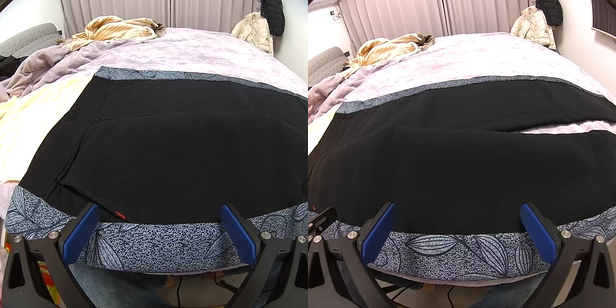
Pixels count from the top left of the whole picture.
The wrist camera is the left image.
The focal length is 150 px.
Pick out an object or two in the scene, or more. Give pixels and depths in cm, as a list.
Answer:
- bed (205, 55): 39.1 cm

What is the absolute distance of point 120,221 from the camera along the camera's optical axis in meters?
0.115

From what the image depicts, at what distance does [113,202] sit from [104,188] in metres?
0.017

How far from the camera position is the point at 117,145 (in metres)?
0.151

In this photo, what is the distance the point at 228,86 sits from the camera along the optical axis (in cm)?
23.7

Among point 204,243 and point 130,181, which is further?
point 130,181

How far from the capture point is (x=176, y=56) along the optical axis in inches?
15.19

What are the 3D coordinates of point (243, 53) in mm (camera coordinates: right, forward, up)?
(400, 460, 467)

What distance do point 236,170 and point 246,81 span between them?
26.6 cm

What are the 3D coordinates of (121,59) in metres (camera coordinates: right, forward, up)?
(-0.106, 0.388, 0.302)

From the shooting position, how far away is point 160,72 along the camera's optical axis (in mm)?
283

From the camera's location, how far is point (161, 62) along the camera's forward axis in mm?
353

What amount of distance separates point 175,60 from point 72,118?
1.083ft

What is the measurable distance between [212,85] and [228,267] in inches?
10.96

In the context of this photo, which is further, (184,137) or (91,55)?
(91,55)

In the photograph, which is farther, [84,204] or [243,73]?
[243,73]

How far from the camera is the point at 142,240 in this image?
0.100 meters

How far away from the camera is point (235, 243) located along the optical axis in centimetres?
6.9
